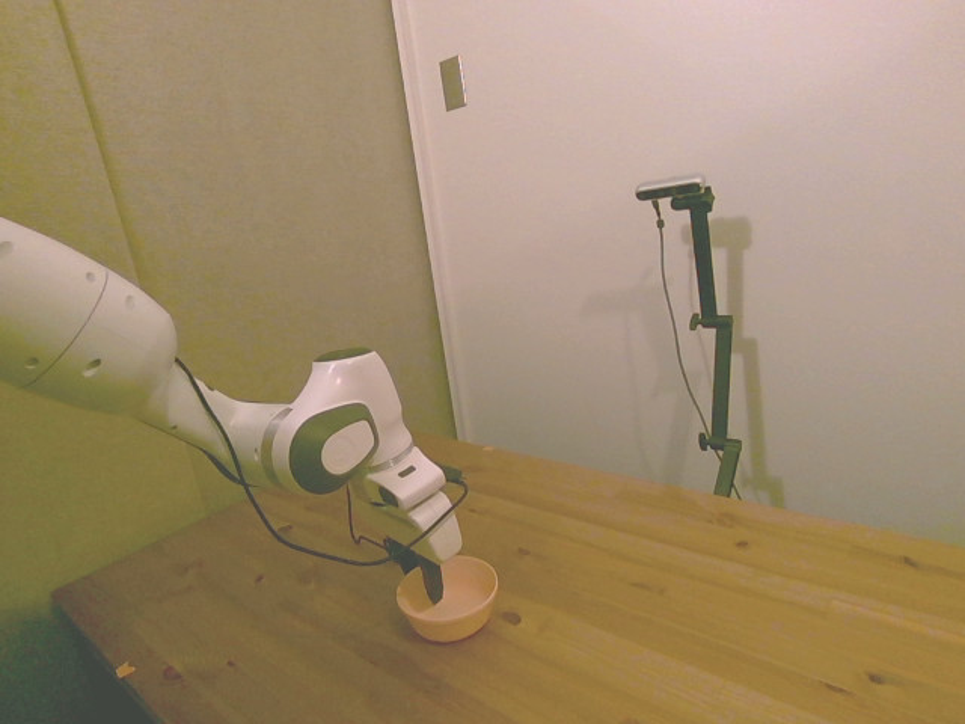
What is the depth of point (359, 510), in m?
0.803
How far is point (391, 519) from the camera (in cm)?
72.8
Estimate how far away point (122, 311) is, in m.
0.442
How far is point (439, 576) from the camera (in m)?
0.747
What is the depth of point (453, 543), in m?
0.675
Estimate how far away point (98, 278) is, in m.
0.439
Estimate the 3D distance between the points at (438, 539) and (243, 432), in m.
0.243
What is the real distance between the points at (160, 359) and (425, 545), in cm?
35.4
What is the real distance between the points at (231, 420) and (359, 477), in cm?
15.5
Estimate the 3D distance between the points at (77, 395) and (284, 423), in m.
0.193
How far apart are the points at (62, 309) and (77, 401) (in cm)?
7.9
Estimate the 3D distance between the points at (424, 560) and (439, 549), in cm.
6.9
